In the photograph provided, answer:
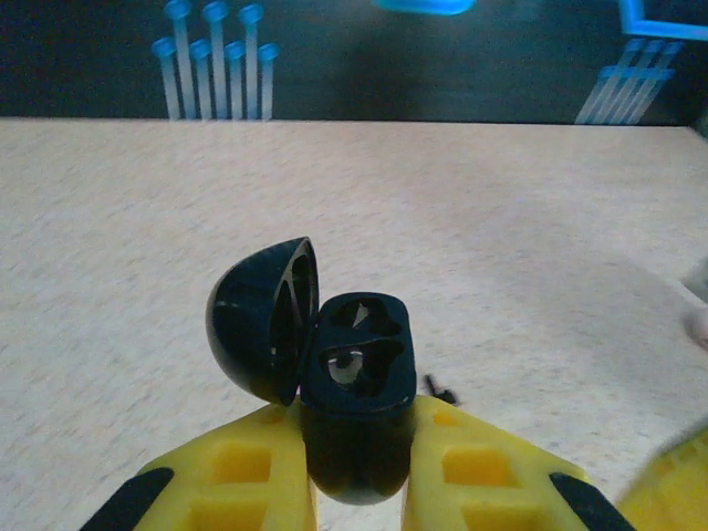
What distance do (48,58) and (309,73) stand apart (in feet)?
0.906

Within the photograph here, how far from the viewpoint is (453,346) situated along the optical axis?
0.367 metres

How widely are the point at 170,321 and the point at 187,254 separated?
7.1 centimetres

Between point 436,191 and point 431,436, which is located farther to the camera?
point 436,191

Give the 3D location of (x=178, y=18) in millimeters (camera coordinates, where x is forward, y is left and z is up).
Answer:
(446, 183, 258)

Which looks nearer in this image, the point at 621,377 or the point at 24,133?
the point at 621,377

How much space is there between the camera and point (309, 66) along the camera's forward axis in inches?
20.45

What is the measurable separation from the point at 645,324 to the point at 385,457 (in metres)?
0.451

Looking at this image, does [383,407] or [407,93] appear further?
[407,93]

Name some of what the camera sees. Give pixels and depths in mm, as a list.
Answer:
- hinged lid [260, 332]: 69 mm
- charging case [356, 382]: 80 mm

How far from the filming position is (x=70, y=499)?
25.2 cm

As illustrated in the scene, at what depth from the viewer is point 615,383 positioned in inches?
14.52

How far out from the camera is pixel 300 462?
0.064m

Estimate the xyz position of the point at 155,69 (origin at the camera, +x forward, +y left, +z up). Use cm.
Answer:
(47.7, 22.2, 21.9)

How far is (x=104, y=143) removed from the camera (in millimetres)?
473

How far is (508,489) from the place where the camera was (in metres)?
0.057

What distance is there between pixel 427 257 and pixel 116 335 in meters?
0.283

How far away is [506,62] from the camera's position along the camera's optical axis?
1.911 feet
